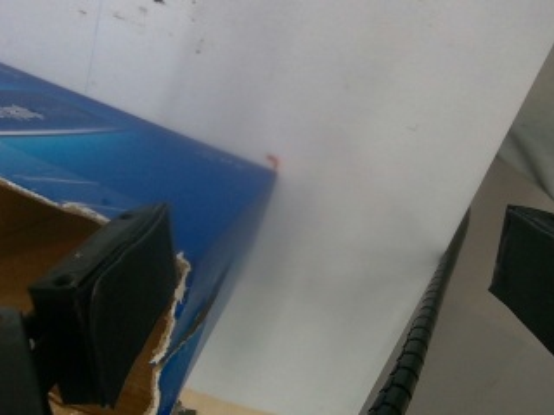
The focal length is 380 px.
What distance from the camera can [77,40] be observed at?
281 mm

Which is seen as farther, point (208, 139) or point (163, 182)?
point (208, 139)

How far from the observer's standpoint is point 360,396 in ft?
1.06

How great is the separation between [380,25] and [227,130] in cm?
12.8

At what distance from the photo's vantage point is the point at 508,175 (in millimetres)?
856

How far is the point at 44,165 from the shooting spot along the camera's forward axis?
0.494 feet

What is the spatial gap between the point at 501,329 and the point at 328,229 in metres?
0.93

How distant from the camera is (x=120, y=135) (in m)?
0.23

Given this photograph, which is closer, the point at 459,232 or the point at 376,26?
the point at 376,26

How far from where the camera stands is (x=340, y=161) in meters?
0.27

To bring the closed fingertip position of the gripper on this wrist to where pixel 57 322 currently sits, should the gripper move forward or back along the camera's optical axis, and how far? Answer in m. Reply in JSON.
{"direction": "back", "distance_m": 0.051}

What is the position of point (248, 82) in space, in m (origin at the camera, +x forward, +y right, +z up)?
(0.269, -0.020, 0.089)

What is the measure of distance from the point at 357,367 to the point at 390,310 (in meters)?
0.06

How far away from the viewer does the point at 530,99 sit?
346 mm

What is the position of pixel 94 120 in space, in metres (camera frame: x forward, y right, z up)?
(0.237, -0.112, 0.054)

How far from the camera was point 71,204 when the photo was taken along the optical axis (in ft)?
0.43

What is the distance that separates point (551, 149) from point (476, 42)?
7.85 inches

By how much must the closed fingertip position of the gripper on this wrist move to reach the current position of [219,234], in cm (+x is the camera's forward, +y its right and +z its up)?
(4.5, -4.0, -0.4)

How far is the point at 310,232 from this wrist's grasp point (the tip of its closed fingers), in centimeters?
17.9

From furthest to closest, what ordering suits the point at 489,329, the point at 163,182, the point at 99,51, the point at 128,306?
the point at 489,329 → the point at 99,51 → the point at 163,182 → the point at 128,306

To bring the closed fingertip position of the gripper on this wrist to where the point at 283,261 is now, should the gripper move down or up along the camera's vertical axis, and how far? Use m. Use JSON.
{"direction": "down", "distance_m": 0.036}

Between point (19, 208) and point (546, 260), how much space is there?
0.29 meters

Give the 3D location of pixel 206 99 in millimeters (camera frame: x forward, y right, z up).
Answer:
(277, -51, 79)

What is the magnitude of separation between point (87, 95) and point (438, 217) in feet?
0.92

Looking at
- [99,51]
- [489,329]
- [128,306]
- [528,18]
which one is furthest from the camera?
[489,329]

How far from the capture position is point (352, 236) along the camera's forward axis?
0.940ft
